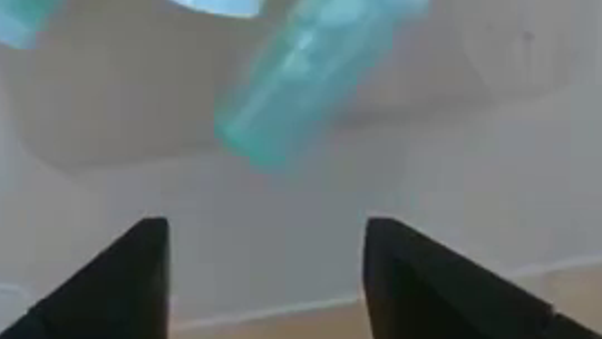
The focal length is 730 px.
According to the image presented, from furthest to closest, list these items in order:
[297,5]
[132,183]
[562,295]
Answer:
[562,295]
[132,183]
[297,5]

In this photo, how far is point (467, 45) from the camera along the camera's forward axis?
0.669ft

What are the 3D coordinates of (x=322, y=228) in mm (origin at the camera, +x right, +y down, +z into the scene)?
(6, 18, 227)

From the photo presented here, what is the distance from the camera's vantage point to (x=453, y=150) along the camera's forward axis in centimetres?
22.0

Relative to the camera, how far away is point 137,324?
7.6 cm

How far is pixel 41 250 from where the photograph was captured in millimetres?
218

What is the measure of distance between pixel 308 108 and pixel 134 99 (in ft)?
0.164

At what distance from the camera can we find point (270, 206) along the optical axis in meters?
0.221

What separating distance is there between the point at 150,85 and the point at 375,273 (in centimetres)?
11.1

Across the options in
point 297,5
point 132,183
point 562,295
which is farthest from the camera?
point 562,295

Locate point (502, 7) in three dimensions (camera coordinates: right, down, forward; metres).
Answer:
(0.054, -0.044, 0.200)

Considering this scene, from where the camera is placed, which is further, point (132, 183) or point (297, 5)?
point (132, 183)

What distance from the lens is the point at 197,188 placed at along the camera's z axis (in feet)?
0.704

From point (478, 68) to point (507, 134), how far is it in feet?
0.080

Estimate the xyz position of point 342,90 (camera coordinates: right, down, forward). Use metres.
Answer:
(0.010, -0.020, 0.186)

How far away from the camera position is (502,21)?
202mm

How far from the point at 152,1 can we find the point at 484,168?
0.362 feet

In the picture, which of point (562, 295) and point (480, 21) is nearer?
point (480, 21)

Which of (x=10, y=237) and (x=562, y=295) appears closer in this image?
(x=10, y=237)

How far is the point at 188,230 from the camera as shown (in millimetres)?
222

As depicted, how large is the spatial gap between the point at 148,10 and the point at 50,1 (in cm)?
2.6

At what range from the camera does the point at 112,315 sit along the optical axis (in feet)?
0.234

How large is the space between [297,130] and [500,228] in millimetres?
82
